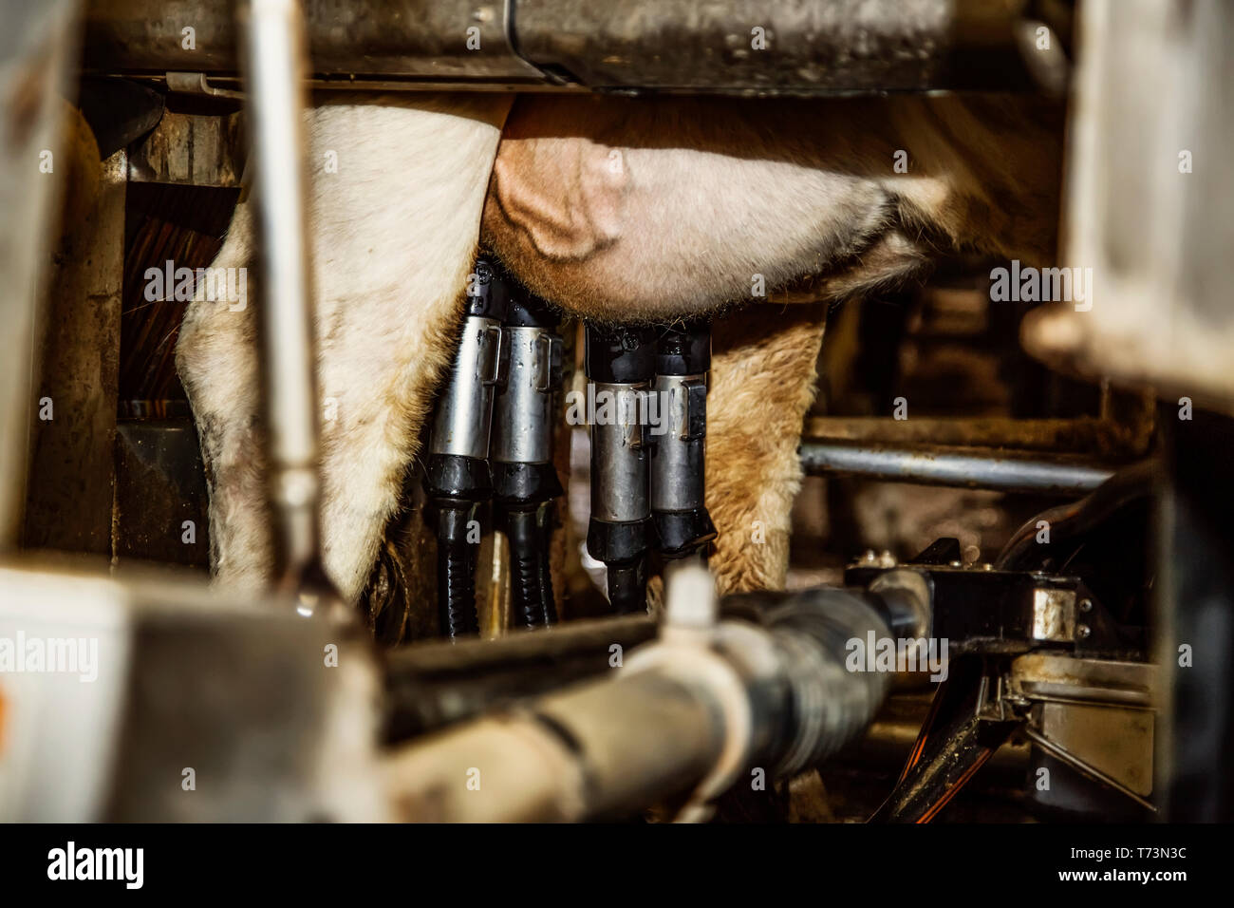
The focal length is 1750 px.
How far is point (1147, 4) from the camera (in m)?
1.246
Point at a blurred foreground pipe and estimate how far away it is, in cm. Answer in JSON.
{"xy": [659, 717], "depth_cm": 124.5}
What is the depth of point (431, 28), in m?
1.684
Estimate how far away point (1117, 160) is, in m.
1.258
